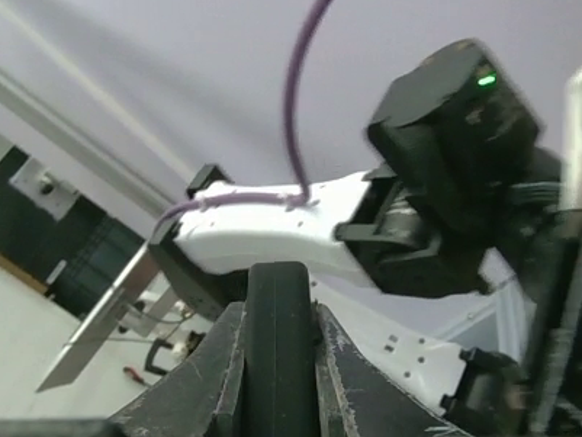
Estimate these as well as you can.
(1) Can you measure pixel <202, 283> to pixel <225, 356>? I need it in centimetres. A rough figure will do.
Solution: 41 centimetres
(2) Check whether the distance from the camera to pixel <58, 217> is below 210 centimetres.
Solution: yep
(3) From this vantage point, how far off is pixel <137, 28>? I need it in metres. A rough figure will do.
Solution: 0.85 metres
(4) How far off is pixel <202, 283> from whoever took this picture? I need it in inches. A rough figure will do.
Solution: 21 inches
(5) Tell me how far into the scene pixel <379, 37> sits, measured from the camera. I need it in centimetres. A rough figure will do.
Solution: 73 centimetres
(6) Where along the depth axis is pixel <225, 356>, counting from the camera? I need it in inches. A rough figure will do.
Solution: 5 inches
